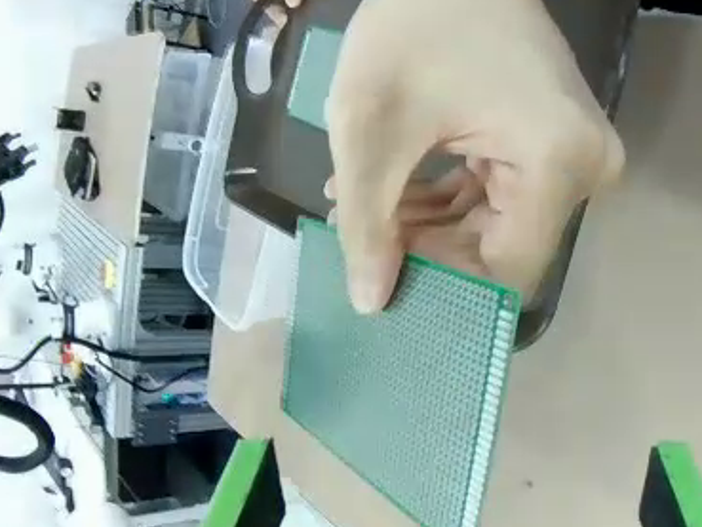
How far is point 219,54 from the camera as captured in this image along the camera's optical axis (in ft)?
10.175

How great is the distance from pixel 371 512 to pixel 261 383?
27.0 centimetres

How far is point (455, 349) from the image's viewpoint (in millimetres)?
210

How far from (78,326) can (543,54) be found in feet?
6.268

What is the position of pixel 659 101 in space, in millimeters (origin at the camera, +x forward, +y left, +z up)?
(476, -234, 126)

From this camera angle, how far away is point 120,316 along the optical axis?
189.1cm

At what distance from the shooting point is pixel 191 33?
10.482 feet

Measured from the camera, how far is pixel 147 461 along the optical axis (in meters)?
2.725

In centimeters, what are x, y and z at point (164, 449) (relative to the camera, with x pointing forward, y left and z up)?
(276.9, 80.9, -78.2)

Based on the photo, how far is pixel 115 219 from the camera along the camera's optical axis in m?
1.925

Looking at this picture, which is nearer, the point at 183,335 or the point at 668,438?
the point at 668,438

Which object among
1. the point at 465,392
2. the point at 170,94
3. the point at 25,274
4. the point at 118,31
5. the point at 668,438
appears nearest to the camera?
the point at 465,392

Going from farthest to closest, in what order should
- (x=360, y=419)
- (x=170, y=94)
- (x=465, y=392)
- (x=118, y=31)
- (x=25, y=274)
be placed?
1. (x=118, y=31)
2. (x=25, y=274)
3. (x=170, y=94)
4. (x=360, y=419)
5. (x=465, y=392)

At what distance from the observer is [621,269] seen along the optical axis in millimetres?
501

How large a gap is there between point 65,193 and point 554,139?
96.85 inches

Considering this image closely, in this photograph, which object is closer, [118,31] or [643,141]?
[643,141]

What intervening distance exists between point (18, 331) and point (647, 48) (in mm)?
1784

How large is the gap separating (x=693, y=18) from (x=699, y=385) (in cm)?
28.0

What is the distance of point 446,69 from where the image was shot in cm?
19.6

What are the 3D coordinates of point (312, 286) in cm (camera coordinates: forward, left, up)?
(27.2, 1.5, -0.9)

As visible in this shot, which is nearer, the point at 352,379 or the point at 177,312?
the point at 352,379

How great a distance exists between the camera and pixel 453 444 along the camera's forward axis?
20.9cm

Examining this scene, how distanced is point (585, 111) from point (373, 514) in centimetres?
64.4
